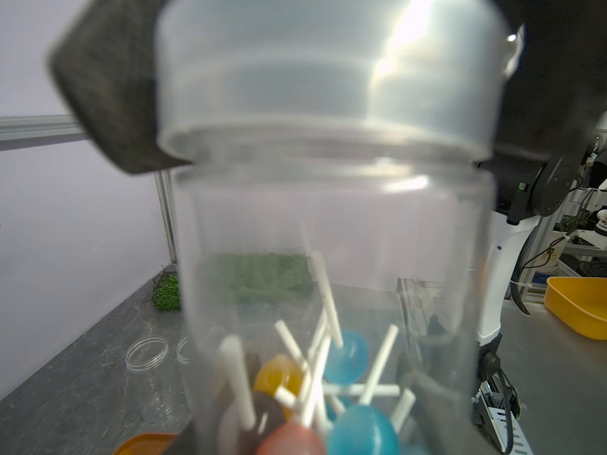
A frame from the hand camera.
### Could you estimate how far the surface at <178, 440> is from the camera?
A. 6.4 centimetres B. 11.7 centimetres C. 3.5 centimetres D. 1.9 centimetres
A

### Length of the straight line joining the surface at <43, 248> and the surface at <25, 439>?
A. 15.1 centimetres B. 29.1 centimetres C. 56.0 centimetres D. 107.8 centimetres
B

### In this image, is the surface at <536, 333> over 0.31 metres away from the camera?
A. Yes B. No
A

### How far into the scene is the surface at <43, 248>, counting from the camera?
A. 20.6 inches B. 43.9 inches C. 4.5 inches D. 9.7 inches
A

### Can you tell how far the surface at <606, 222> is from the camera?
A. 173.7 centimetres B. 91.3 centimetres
B

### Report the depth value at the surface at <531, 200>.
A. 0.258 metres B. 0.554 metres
A

